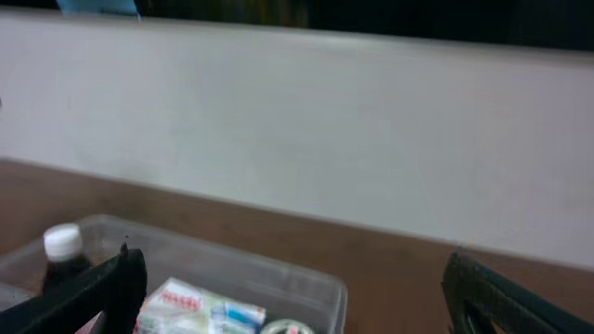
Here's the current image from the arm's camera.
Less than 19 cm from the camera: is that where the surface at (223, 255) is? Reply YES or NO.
NO
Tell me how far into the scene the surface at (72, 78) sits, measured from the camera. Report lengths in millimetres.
About 694 mm
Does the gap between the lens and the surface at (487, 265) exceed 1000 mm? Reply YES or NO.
NO
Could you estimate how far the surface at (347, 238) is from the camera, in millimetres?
About 581 mm
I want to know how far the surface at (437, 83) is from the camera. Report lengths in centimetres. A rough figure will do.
About 53 cm
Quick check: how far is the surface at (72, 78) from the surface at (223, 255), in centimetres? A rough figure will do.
About 64 cm
